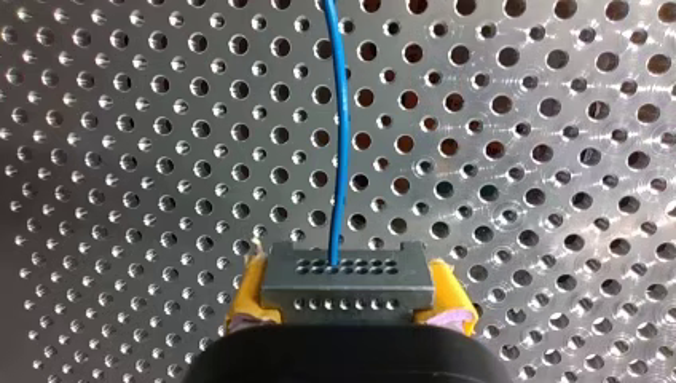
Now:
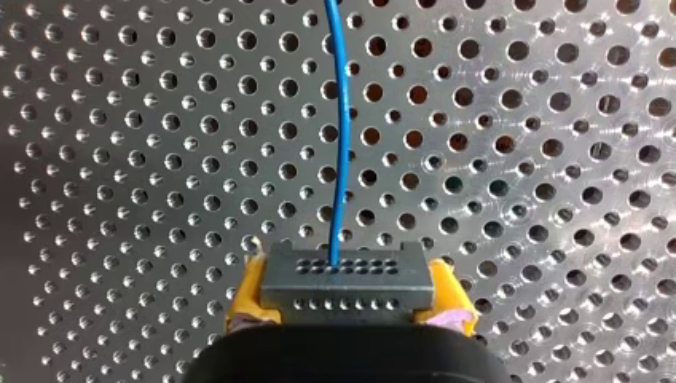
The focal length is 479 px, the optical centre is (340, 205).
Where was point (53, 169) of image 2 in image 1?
[44, 173]
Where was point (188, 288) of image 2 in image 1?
[180, 291]
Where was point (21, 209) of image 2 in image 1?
[12, 213]
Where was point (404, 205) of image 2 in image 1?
[395, 209]
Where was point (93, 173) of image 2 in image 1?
[84, 176]
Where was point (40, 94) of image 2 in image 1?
[31, 98]
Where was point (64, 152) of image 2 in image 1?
[56, 155]
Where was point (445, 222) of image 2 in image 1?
[436, 227]
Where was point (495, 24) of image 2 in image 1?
[485, 31]
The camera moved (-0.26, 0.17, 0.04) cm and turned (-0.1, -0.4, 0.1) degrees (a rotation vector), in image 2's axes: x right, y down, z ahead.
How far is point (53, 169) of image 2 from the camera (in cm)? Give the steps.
In image 1: (44, 173)
Lens distortion: small
With the camera's turn undone = (44, 173) rotated by (0.1, 0.4, -0.1) degrees = (49, 173)
Parallax in x = 49 − 53 = -4 px, too small to triangulate
Depth by eye ≈ 26.2 cm
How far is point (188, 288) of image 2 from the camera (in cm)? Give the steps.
In image 1: (180, 291)
Lens distortion: small
With the camera's turn undone = (180, 291) rotated by (0.1, 0.4, -0.1) degrees = (184, 290)
Parallax in x = 184 − 188 = -4 px, too small to triangulate
Depth by eye ≈ 26.5 cm
